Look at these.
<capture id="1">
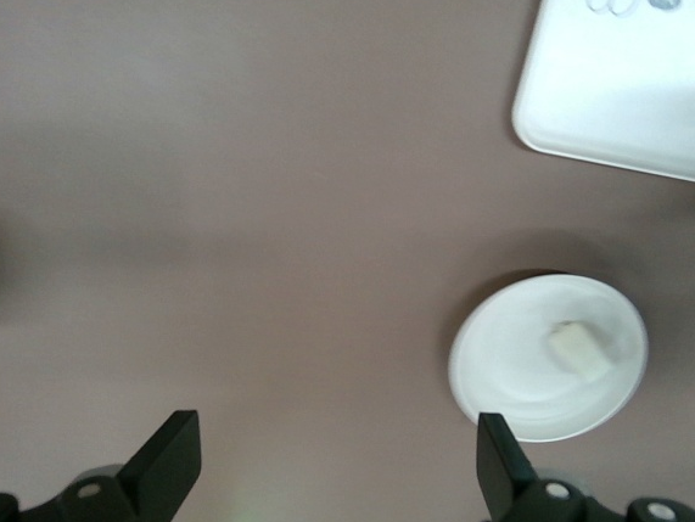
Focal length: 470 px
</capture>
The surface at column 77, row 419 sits five hundred fifty-nine millimetres from the camera.
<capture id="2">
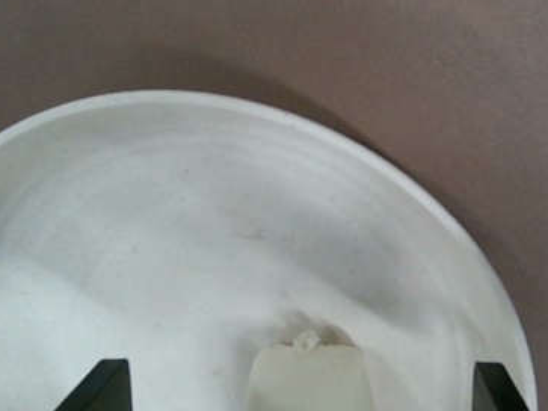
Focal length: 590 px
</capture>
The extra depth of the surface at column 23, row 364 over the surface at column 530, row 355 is thirty-seven millimetres.
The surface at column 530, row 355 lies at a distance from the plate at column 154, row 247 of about one hundred twenty-three millimetres.
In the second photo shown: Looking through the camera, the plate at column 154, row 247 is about one hundred ninety-one millimetres away.
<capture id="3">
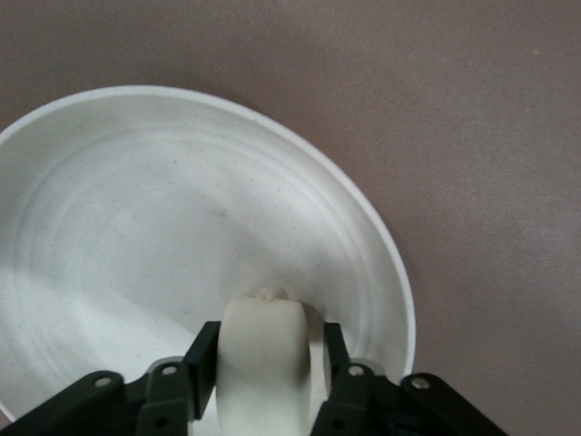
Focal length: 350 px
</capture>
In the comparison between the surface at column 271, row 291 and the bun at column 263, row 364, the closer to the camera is the bun at column 263, row 364.
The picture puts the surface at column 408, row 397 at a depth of one hundred three millimetres.
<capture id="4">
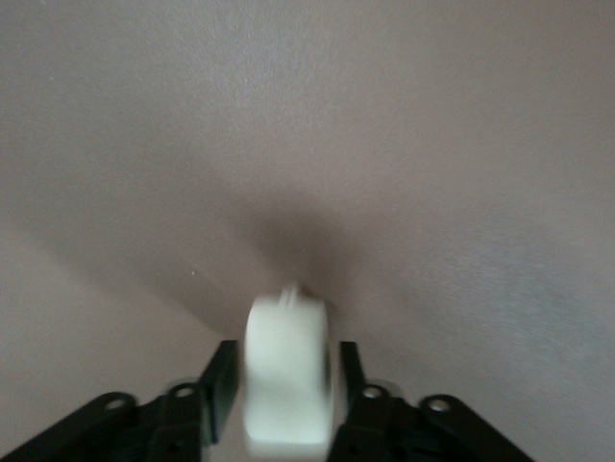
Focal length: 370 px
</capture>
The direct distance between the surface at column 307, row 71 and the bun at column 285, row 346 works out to one hundred nine millimetres.
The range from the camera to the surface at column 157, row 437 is ninety millimetres.
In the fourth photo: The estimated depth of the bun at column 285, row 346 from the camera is one hundred forty millimetres.
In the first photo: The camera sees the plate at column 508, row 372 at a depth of five hundred nine millimetres.
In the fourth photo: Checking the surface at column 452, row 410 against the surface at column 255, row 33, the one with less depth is the surface at column 452, row 410.
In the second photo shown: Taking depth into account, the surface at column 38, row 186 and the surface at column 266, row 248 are seventy-one millimetres apart.
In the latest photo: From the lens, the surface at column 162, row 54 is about one hundred fifty-three millimetres away.
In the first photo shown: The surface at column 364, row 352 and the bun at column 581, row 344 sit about two hundred thirty-one millimetres from each other.
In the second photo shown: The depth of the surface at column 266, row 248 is one hundred eighty-two millimetres.
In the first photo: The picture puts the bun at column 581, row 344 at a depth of four hundred ninety millimetres.
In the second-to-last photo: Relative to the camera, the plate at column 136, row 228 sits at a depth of one hundred fifty-five millimetres.
